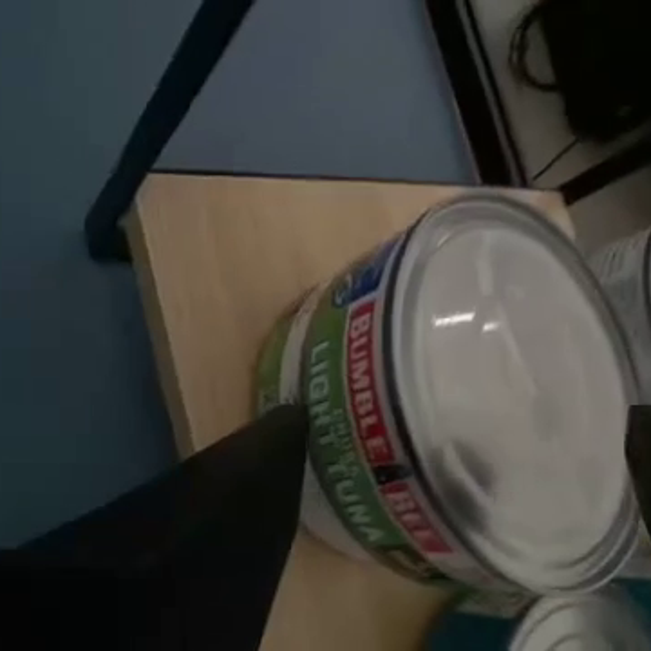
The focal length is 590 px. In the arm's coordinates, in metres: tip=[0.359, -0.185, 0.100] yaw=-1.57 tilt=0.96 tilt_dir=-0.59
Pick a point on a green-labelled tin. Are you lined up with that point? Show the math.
Green-labelled tin: pixel (463, 407)
Where the gripper would land if lowered straight down: (467, 431)
Error right in the image ≈ -0.001 m
Error up in the image ≈ 0.005 m
Image right, in the arm's axes = (cos(yaw), sin(yaw)) = (cos(-1.57), sin(-1.57)) = (0.001, -1.000)
Image up, in the arm's axes = (-sin(yaw), cos(yaw)) = (1.000, 0.001)
Move = error right × image right + error up × image up = -0.001 × (0.001, -1.000) + 0.005 × (1.000, 0.001) = (0.005, 0.001) m
New position = tip + move = (0.359, -0.185) + (0.005, 0.001) = (0.364, -0.184) m
Length of the move = √(0.005² + 0.001²) = 0.005 m
Lined up (within 0.02 m)? 0.005 < 0.02, so yes
